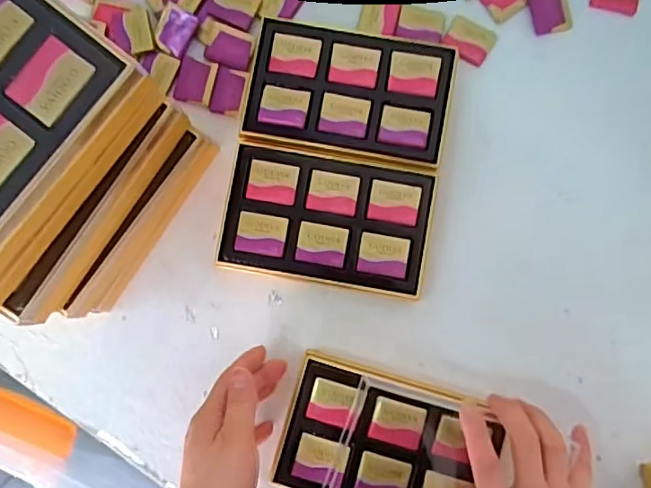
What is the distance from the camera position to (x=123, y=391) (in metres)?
0.483

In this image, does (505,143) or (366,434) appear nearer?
(366,434)

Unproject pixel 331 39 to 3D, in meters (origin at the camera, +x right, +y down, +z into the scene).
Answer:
(0.005, -0.169, 0.475)

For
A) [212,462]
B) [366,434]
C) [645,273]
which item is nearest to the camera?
[212,462]

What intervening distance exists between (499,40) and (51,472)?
0.563 m

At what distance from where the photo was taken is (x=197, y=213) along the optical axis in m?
0.492

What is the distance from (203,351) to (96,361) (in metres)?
0.090

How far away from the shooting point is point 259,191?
0.465 m

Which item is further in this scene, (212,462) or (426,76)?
(426,76)

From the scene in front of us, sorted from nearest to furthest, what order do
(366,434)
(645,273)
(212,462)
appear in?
1. (212,462)
2. (366,434)
3. (645,273)

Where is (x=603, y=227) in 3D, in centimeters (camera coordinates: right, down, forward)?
(23.8, -1.4, 49.4)

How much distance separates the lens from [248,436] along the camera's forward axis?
385 mm

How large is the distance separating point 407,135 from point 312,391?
0.712 feet

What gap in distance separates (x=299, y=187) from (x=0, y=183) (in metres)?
0.224

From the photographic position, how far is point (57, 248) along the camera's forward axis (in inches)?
14.12

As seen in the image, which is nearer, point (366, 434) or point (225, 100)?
point (366, 434)

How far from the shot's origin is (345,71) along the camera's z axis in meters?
0.473

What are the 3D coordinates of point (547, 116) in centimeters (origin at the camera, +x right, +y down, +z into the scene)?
(19.1, -11.0, 49.9)

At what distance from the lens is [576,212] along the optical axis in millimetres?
495

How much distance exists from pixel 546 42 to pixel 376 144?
18.0cm

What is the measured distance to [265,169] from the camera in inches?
18.36

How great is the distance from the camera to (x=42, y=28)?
0.298 m

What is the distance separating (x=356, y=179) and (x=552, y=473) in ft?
0.831
